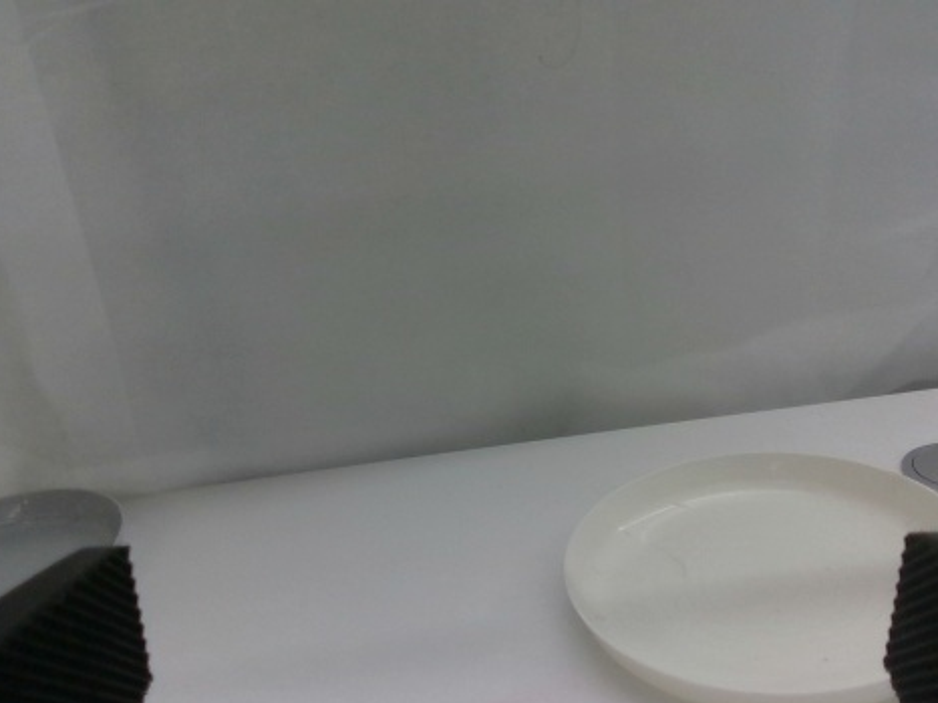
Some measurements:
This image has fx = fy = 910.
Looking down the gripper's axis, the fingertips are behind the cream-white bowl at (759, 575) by 269mm.
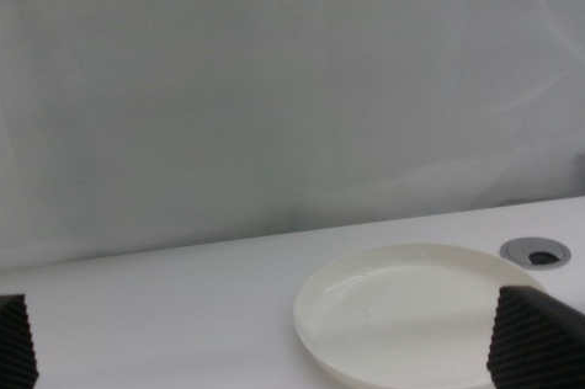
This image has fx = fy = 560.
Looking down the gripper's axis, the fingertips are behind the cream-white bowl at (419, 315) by 270mm.
